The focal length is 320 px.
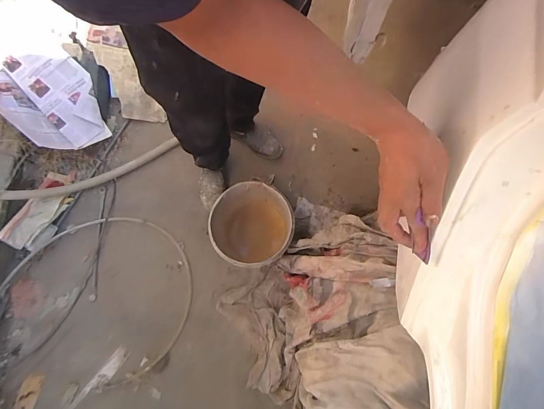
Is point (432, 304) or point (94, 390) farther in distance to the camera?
point (94, 390)

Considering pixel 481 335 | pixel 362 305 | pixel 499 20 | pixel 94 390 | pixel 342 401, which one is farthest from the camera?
pixel 94 390

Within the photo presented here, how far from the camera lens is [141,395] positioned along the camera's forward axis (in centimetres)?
112.6

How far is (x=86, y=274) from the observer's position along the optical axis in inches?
47.29

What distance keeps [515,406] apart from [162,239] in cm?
112.5

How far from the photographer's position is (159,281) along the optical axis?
1.19 metres

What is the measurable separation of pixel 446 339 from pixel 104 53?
1.41 metres

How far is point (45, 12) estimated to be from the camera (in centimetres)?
123.4

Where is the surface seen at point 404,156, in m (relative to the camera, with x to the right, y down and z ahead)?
(0.159, -0.058, 0.383)

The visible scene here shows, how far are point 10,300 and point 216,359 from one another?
785 mm

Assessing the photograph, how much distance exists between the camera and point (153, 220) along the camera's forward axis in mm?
1242

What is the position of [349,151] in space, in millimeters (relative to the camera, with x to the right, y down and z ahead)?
(317, -219, 1312)

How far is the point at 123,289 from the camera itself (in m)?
1.18

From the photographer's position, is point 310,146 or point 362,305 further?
point 310,146

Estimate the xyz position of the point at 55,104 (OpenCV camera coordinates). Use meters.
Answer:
(-0.778, -0.359, 1.156)

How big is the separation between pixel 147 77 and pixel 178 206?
2.216 feet

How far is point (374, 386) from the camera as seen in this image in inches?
23.58

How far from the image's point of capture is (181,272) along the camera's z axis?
120.5 centimetres

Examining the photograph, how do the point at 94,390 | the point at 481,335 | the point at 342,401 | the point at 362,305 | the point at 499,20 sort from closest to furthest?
the point at 499,20
the point at 481,335
the point at 342,401
the point at 362,305
the point at 94,390

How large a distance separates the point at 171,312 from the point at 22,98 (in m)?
0.92

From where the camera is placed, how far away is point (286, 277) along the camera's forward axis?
1.13 meters

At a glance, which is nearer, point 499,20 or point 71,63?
point 499,20

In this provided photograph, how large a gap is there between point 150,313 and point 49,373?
420mm
